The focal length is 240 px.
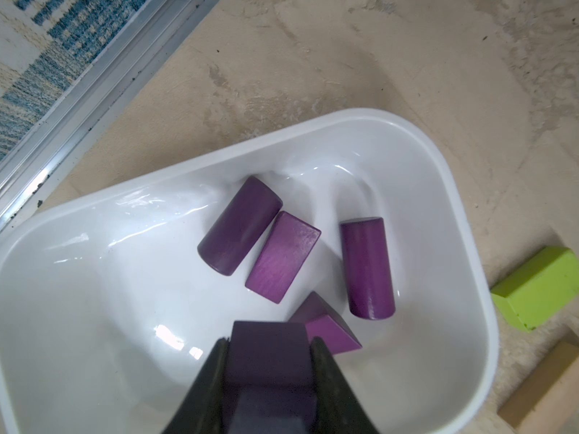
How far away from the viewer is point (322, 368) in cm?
7.8

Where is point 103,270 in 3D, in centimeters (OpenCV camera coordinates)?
(-13.4, 3.6, 16.6)

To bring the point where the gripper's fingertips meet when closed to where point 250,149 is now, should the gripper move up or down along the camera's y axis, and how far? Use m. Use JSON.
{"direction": "up", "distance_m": 0.079}

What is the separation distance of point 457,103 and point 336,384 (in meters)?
0.22

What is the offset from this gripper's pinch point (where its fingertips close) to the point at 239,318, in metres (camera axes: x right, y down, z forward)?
(-0.031, 0.023, 0.085)

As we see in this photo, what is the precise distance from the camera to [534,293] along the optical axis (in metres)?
0.19

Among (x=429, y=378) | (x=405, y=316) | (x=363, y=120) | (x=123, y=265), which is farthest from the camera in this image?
(x=405, y=316)

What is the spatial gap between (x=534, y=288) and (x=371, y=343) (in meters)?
0.12

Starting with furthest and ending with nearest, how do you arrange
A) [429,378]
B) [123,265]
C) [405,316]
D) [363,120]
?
1. [405,316]
2. [123,265]
3. [429,378]
4. [363,120]

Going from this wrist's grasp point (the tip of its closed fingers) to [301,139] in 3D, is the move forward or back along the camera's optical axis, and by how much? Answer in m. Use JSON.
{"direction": "forward", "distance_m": 0.031}

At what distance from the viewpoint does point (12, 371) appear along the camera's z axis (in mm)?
112

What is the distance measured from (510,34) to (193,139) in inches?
10.33

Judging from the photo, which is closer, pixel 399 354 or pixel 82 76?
pixel 399 354

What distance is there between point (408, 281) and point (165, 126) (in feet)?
0.70

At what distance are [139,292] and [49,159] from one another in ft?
0.48

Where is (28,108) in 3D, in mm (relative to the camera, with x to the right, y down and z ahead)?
(-235, -91, 197)

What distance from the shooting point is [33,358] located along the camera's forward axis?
4.76 inches

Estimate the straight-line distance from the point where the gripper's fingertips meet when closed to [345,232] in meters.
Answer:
0.09

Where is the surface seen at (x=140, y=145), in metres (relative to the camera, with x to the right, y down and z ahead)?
(-0.113, -0.051, 0.174)

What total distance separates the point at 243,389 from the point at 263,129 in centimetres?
15.5

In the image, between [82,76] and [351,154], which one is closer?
[351,154]

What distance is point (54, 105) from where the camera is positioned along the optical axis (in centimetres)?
21.3

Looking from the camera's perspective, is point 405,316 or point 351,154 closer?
point 351,154

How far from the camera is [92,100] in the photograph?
0.661 feet

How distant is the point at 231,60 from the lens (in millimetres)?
180

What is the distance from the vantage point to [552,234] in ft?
0.69

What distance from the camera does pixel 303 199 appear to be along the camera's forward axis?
0.18 metres
